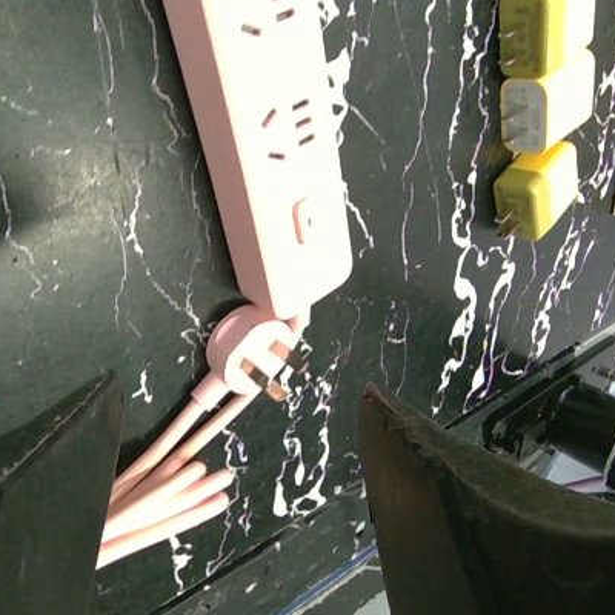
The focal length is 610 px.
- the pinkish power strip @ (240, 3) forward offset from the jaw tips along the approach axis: 4 inches
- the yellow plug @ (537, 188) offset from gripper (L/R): Right: 6 inches
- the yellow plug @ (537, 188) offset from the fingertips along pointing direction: 7 inches
